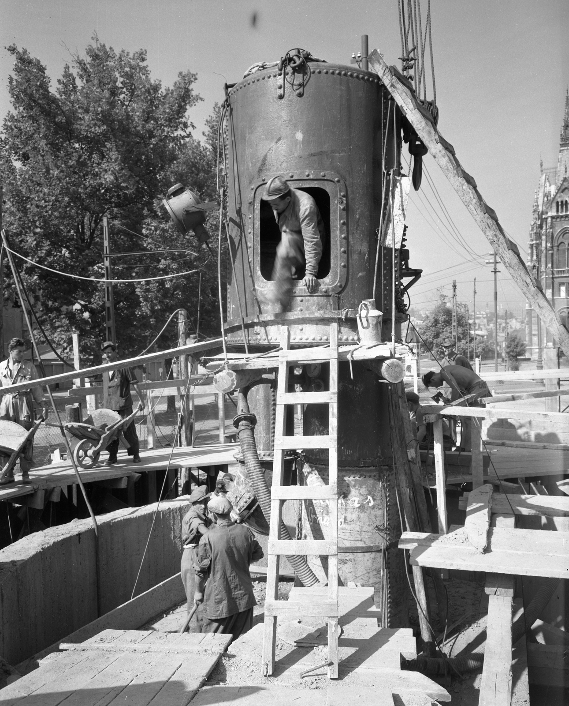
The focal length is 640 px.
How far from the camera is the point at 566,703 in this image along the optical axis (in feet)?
25.0

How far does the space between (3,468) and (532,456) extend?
942cm

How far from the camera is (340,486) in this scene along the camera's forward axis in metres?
7.64

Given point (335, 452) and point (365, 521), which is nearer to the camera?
point (335, 452)

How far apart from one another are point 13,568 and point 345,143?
572cm

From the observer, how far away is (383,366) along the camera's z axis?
6504 millimetres

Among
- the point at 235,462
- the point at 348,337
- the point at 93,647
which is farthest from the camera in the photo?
the point at 235,462

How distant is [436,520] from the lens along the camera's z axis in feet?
34.5

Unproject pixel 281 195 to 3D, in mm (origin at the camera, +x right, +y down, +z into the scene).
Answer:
(-33, -1674, 6785)

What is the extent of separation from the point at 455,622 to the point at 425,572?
32.8 inches

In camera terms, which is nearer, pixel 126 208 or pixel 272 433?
pixel 272 433

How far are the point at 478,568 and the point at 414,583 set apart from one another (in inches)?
91.3

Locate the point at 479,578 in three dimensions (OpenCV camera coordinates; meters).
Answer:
(3.07, 3.55, 10.04)

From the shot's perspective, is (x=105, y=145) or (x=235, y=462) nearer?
(x=235, y=462)

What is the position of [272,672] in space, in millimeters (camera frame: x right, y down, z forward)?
(-81, 2165, 4324)

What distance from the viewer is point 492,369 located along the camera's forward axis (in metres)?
58.9

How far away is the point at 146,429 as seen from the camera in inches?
721

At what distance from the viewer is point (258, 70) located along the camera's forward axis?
7488mm

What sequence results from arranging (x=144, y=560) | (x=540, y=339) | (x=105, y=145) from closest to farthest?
(x=144, y=560) < (x=105, y=145) < (x=540, y=339)

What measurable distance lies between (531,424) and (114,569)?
565 cm

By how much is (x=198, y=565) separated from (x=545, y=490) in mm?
6939

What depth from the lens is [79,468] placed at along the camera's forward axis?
10750 mm

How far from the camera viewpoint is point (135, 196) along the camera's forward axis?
72.5ft
